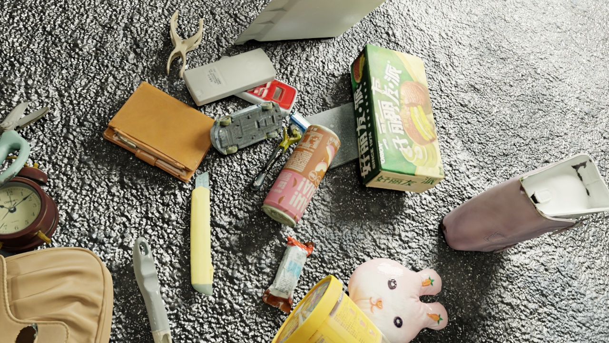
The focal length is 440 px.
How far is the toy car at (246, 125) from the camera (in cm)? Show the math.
Edges: (211, 141), (281, 115)
Real size parallel to the image plane ≈ 11.2 cm
Size in pixels = √((281 - 211)² + (141 - 115)²) = 75 px
Distance from the camera = focal length · real size / size in pixels = 440 · 11.2 / 75 = 65.7 cm
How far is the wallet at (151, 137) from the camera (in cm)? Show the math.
Edges: (120, 108), (205, 154)
Real size parallel to the image plane ≈ 13.8 cm
Size in pixels = √((205 - 120)² + (154 - 108)²) = 97 px
Distance from the camera = focal length · real size / size in pixels = 440 · 13.8 / 97 = 62.6 cm
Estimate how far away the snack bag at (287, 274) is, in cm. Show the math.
Edges: (299, 241), (275, 307)
Real size parallel to the image plane ≈ 9.7 cm
Size in pixels = √((299 - 275)² + (307 - 241)²) = 70 px
Distance from the camera = focal length · real size / size in pixels = 440 · 9.7 / 70 = 61.0 cm
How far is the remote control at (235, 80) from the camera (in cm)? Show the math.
Edges: (188, 90), (271, 62)
Real size parallel to the image plane ≈ 13.4 cm
Size in pixels = √((271 - 188)² + (90 - 62)²) = 88 px
Distance from the camera = focal length · real size / size in pixels = 440 · 13.4 / 88 = 67.0 cm
